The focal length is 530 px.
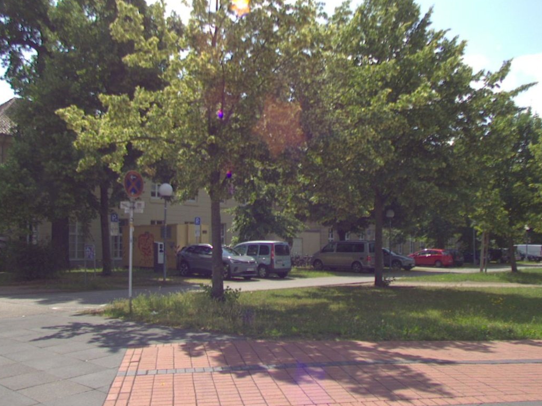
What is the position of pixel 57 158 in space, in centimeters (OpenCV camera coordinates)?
(-826, -167, 2006)

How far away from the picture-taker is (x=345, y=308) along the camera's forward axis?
1203 centimetres

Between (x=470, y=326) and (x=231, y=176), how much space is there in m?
5.72

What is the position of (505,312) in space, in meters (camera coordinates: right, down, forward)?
(4.89, 2.24, 11.34)

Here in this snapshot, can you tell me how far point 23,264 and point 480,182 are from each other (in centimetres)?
1631

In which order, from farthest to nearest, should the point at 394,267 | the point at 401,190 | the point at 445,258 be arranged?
the point at 445,258 > the point at 394,267 > the point at 401,190

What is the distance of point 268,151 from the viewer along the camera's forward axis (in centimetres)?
1102

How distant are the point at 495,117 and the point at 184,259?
15.5 m

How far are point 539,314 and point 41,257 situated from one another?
17590 millimetres

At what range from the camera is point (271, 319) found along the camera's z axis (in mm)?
10207

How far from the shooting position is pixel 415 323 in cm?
930

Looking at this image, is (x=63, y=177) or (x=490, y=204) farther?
(x=63, y=177)

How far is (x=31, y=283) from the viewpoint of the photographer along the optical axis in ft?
66.5

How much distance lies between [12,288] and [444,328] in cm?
1645

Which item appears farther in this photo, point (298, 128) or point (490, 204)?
point (490, 204)

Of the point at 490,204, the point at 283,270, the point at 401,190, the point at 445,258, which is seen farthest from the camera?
the point at 445,258

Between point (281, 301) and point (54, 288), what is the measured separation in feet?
34.6

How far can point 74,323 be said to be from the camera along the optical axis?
9.64 m

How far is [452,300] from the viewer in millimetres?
14492

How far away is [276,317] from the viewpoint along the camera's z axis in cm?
1040

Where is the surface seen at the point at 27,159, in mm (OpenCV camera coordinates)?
(-9459, -1654, 19960)

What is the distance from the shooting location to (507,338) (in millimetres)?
8221

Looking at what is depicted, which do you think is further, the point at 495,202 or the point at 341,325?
the point at 495,202
